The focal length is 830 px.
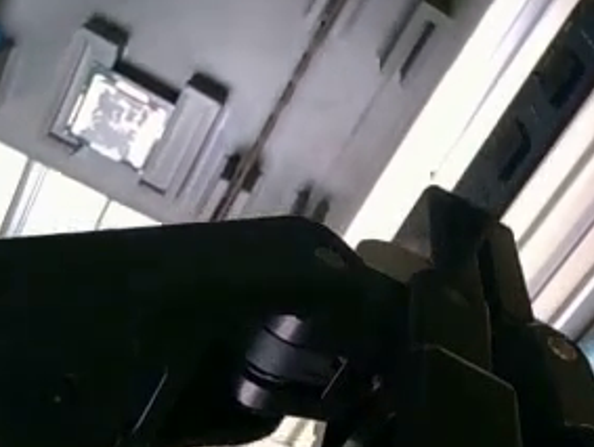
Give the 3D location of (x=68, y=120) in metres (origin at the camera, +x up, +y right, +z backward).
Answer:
(0.044, -0.097, -0.382)

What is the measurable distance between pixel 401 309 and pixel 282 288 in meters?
0.018

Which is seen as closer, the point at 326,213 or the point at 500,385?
the point at 500,385

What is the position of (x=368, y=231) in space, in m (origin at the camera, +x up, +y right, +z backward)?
(-0.004, 0.035, -0.403)

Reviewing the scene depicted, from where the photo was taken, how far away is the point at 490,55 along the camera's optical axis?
0.357 m

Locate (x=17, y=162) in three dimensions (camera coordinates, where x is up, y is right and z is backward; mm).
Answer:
(28, -128, -414)

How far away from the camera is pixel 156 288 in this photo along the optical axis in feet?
0.304

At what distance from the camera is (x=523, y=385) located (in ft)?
0.359

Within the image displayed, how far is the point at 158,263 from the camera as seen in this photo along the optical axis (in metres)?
0.097

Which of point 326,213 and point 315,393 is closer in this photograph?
point 315,393

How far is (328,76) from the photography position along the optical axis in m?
0.366

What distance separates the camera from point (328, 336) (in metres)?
0.106

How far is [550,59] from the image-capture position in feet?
0.482

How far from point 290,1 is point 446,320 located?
27.1cm

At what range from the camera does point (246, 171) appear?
1.261 feet

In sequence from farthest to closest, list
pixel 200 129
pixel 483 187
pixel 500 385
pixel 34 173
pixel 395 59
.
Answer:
1. pixel 34 173
2. pixel 200 129
3. pixel 395 59
4. pixel 483 187
5. pixel 500 385

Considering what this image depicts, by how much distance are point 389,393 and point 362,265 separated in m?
0.020

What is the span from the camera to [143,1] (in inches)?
14.34

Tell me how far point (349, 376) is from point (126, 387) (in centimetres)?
3.8

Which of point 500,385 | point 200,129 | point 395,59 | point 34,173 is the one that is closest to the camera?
point 500,385

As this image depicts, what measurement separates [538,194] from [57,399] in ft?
1.105

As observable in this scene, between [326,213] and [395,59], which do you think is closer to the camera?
[395,59]

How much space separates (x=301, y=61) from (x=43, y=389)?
0.301 meters
